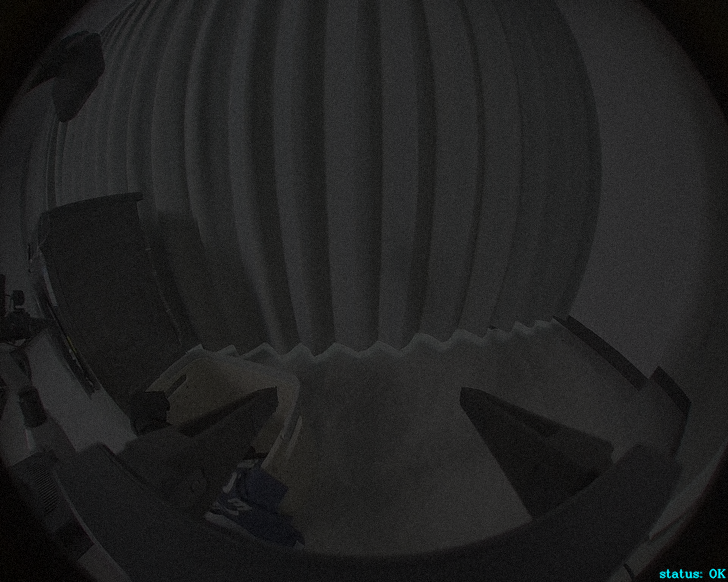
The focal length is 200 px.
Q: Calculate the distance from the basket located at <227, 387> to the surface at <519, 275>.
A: From the basket located at <227, 387> to the surface at <519, 275> it is 130.4 centimetres.
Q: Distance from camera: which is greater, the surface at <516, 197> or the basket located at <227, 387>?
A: For the surface at <516, 197> versus the basket located at <227, 387>, the deeper object is the surface at <516, 197>.
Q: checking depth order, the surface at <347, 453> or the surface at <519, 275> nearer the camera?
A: Of the surface at <347, 453> and the surface at <519, 275>, the one in front from the camera's view is the surface at <347, 453>.
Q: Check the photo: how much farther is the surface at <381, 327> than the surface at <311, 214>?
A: From the viewpoint, the surface at <381, 327> is farther than the surface at <311, 214> by approximately 26.0 centimetres.
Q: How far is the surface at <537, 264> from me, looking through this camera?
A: From where the picture was taken, the surface at <537, 264> is about 83.7 centimetres away.
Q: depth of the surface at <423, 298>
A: From the viewpoint of this photo, the surface at <423, 298> is 91.7 centimetres away.
